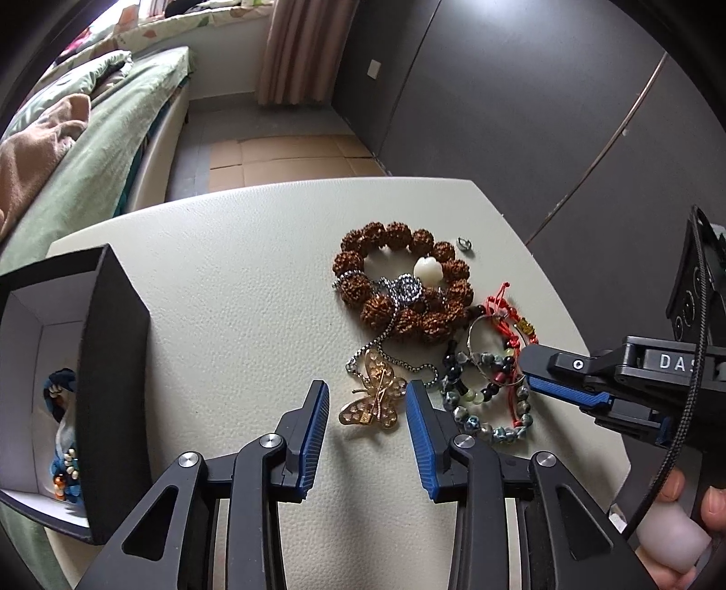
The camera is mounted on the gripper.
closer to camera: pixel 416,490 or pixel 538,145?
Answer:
pixel 416,490
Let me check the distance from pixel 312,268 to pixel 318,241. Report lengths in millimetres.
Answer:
23 mm
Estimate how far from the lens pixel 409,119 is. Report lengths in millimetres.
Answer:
797 mm
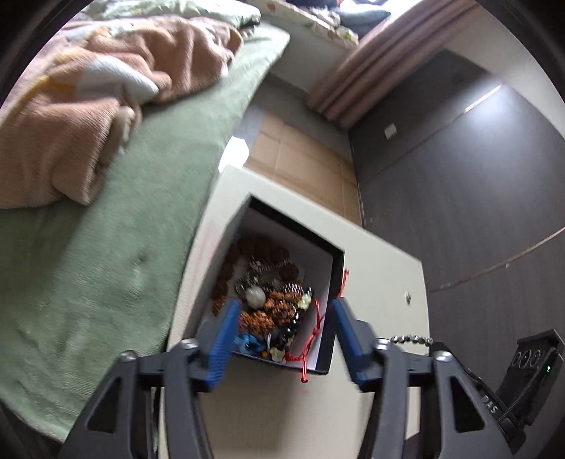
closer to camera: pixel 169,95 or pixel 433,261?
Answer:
pixel 169,95
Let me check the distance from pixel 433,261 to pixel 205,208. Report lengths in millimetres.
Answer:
814 mm
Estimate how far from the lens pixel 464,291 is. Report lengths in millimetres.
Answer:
537 mm
